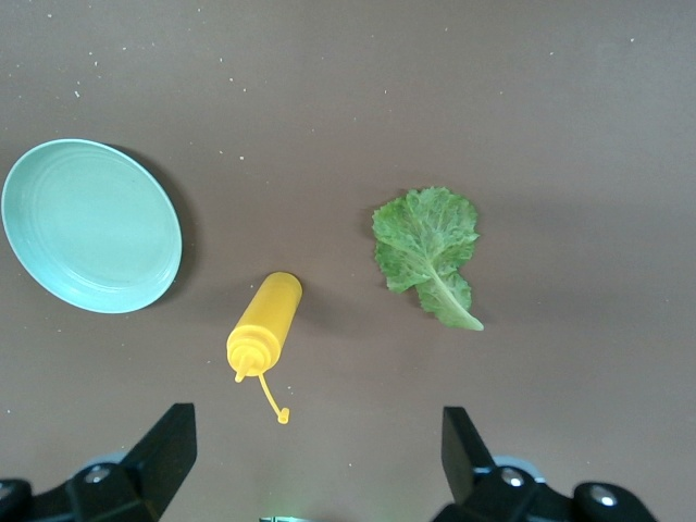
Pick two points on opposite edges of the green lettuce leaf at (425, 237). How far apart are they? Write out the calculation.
Real span ~ 13.7 cm
Edge pixels: (423, 190), (429, 311)
Span in pixels = sqrt((429 - 423)**2 + (311 - 190)**2) = 121 px
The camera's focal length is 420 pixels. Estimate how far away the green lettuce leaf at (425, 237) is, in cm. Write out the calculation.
Depth = focal length * real span / span in pixels = 420 * 13.7 / 121 = 47.6 cm
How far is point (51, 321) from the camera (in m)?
0.533
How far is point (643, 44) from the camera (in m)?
0.390
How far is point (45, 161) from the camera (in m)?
0.444
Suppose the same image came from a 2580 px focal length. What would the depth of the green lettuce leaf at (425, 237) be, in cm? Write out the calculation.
Depth = focal length * real span / span in pixels = 2580 * 13.7 / 121 = 292.1 cm
